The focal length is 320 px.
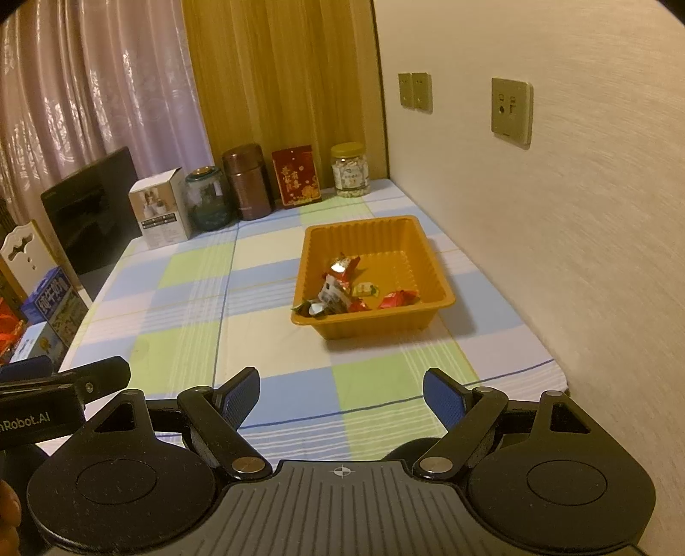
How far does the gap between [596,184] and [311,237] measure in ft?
1.529

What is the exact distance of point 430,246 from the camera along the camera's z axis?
0.497 m

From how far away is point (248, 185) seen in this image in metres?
0.773

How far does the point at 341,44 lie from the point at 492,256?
2.232ft

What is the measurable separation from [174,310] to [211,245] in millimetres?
243

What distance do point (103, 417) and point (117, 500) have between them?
3.7 centimetres

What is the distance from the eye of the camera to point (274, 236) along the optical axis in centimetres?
73.6

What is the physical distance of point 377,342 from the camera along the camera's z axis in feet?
1.451

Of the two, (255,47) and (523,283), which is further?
(255,47)

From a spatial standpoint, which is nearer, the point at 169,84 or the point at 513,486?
the point at 513,486

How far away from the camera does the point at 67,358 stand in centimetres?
47.9

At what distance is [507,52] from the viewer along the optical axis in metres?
0.283

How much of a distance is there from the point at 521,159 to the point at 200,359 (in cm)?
54.7

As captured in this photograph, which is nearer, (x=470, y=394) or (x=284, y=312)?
(x=470, y=394)

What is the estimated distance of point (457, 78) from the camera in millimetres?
417

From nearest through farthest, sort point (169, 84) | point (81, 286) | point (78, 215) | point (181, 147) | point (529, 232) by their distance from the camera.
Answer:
point (529, 232) < point (78, 215) < point (81, 286) < point (169, 84) < point (181, 147)

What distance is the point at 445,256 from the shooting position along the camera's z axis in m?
0.583

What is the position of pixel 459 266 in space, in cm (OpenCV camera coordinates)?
(21.6, -5.5, 55.4)

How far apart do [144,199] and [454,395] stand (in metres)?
0.855

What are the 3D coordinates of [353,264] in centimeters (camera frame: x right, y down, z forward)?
(2.3, -5.7, 55.9)

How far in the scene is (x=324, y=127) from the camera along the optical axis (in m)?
0.807

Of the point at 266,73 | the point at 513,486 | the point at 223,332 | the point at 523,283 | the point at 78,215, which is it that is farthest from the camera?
the point at 78,215

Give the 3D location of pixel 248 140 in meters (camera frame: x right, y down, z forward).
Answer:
(-0.253, -0.431, 0.785)
